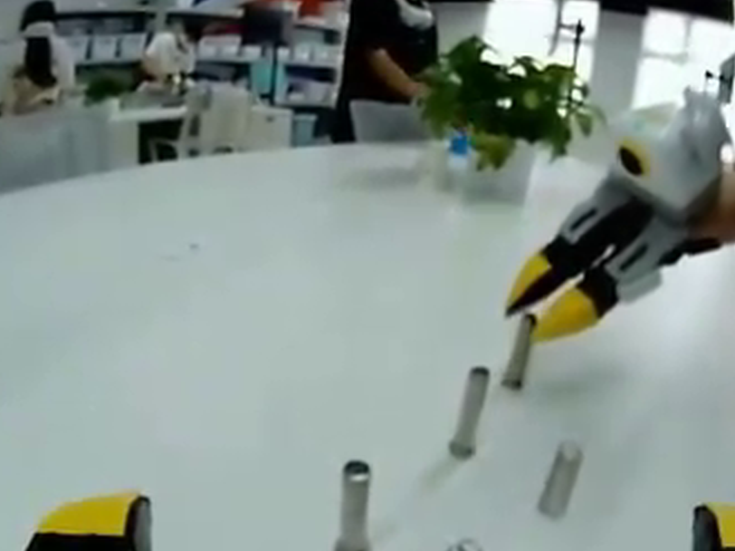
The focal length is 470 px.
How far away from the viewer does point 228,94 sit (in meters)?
2.62

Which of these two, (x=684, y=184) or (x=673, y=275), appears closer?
(x=684, y=184)

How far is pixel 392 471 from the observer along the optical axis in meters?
0.25

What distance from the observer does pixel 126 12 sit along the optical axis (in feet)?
11.97

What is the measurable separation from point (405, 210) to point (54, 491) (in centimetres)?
65.2

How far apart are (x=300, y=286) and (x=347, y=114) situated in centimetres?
123.7

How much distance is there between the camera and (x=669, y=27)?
3.51 metres

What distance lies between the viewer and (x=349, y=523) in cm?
18.3

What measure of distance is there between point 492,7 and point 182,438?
5.67m

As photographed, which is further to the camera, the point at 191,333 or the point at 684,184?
the point at 191,333

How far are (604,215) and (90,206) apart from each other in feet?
2.49

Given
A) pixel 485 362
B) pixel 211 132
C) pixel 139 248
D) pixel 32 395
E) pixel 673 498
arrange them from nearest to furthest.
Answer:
pixel 673 498 → pixel 32 395 → pixel 485 362 → pixel 139 248 → pixel 211 132

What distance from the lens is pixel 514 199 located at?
0.92 metres

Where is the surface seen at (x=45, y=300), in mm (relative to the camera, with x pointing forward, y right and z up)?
(399, -328, -22)

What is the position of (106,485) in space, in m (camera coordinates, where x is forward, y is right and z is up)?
(0.215, -0.149, -0.112)

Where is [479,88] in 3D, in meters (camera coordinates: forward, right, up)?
(0.885, 0.216, 0.381)

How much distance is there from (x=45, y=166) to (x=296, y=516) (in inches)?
41.70

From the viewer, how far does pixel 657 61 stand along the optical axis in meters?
3.68

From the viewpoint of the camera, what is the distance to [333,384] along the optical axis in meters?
0.32

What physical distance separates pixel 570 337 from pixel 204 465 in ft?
1.07

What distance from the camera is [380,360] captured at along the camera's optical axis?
35.5 centimetres

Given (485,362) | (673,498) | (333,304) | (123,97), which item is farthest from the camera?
(123,97)

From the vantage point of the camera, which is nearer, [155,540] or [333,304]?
[155,540]
